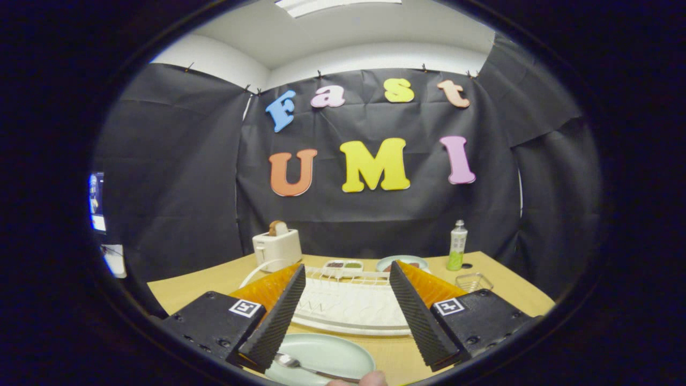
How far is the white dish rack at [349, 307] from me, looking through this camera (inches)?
It's 13.0 inches away.
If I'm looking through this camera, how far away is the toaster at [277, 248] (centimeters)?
Approximately 55.6 centimeters.
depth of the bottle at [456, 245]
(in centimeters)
I'd say 49.0 centimeters.
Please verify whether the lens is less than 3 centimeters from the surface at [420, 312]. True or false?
False
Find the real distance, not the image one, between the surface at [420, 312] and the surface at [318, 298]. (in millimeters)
Straight line: 411 millimeters.
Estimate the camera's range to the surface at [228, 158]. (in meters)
0.930 meters, roughly.
